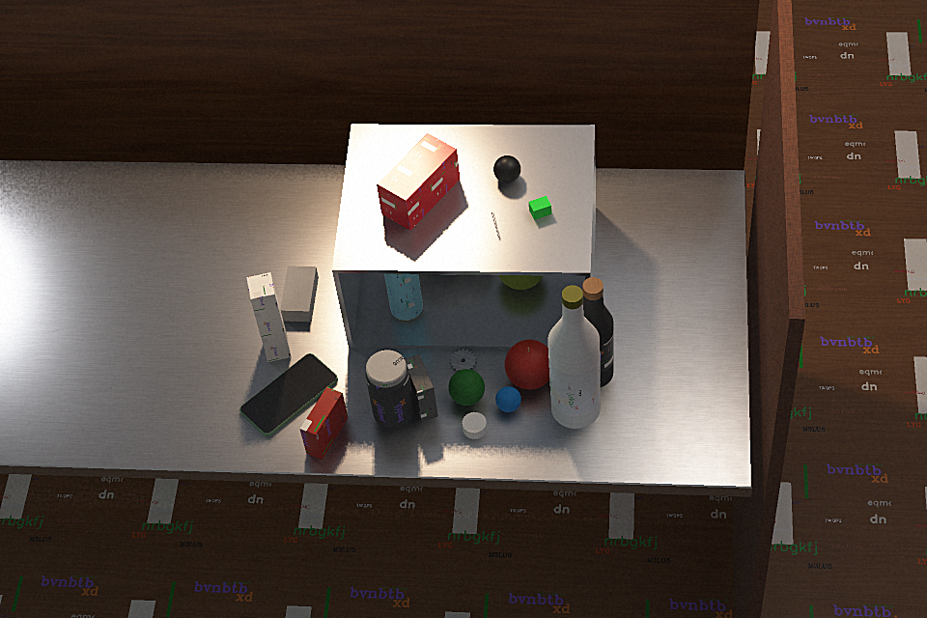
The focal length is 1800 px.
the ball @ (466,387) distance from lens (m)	2.8
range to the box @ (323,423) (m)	2.7
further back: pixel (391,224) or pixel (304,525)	pixel (304,525)
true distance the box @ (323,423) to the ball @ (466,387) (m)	0.2
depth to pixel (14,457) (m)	2.8
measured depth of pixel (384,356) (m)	2.7
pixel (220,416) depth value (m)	2.8
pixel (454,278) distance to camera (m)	2.9
